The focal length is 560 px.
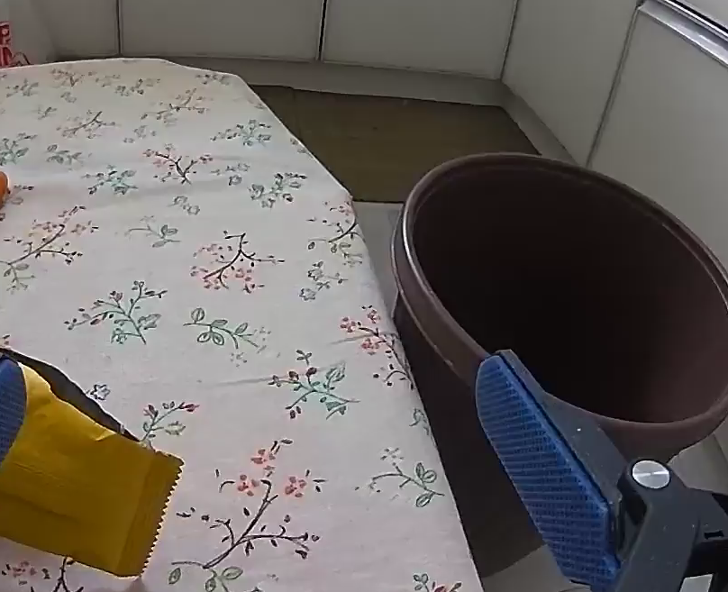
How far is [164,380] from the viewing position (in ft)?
0.845

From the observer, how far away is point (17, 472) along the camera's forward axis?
159 mm

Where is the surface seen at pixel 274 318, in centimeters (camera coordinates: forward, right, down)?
(30.2, -4.8, 1.3)

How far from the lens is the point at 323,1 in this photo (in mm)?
955

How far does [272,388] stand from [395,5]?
94.5 centimetres

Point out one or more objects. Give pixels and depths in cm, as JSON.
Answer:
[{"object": "yellow packet", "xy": [66, 483], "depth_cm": 16.6}]

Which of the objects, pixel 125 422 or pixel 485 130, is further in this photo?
pixel 485 130

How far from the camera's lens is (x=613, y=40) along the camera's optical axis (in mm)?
741

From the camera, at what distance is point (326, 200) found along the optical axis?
0.396 meters

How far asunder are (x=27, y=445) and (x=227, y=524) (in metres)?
0.088

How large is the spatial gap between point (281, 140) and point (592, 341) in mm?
331

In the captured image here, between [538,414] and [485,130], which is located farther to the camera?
[485,130]

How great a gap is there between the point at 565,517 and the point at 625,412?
0.412m

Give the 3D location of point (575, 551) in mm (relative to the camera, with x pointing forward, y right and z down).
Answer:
(77, 35, 41)

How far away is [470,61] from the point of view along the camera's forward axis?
109.8cm

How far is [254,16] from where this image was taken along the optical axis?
951 mm

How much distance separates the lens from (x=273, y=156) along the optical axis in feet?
1.388

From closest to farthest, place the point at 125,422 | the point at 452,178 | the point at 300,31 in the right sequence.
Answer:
the point at 125,422, the point at 452,178, the point at 300,31
